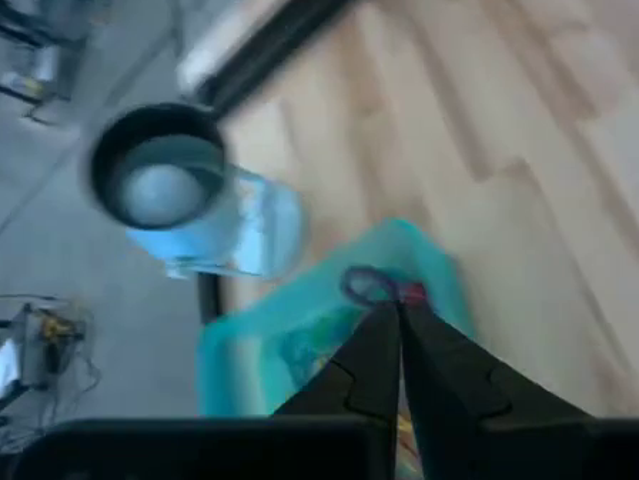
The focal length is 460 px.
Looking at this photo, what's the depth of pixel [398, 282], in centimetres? 38.1 centimetres from the camera.
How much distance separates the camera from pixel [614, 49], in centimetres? Estimated at 30.9 centimetres.
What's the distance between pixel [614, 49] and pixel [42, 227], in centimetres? Just about 386.6 centimetres.
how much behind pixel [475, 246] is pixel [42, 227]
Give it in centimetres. 314.0 centimetres, approximately.
